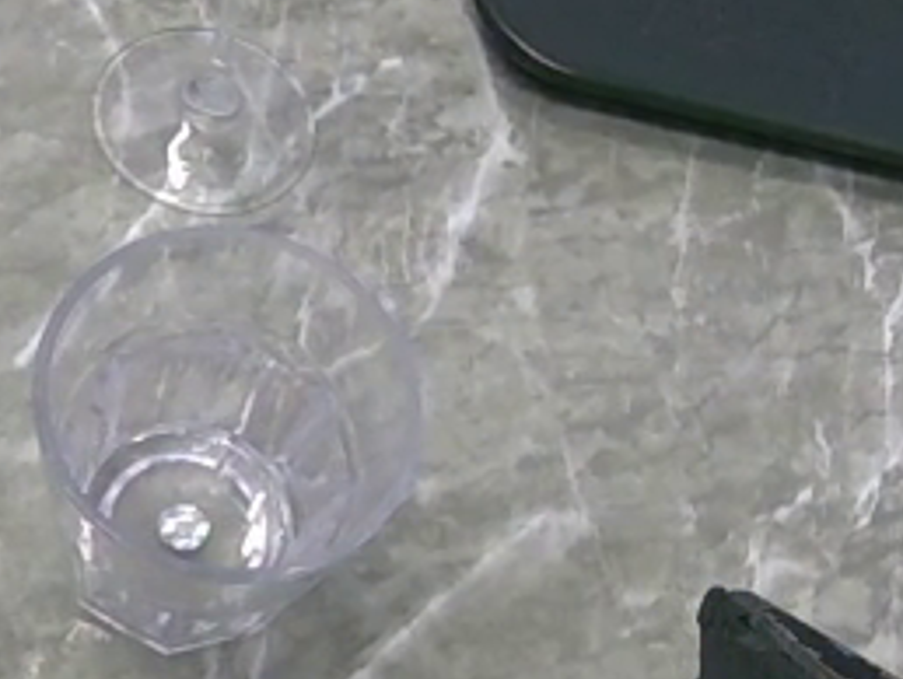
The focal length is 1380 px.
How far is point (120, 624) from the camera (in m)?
0.352
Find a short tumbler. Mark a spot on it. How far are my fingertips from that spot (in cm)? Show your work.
Where the fingertips would meet: pixel (304, 613), depth ≈ 14.9 cm
Short tumbler: pixel (229, 386), depth ≈ 39.1 cm
Ahead = object depth - fingertip depth = 39.1 - 14.9 = 24.2 cm
Right of the fingertips ≈ -3.1 cm
Down from the fingertips ≈ -3.6 cm
Distance = sqrt(ahead^2 + right^2 + down^2) = sqrt(24.2^2 + (-3.1)^2 + (-3.6)^2) = 24.7 cm
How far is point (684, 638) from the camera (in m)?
0.397
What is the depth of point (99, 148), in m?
0.415
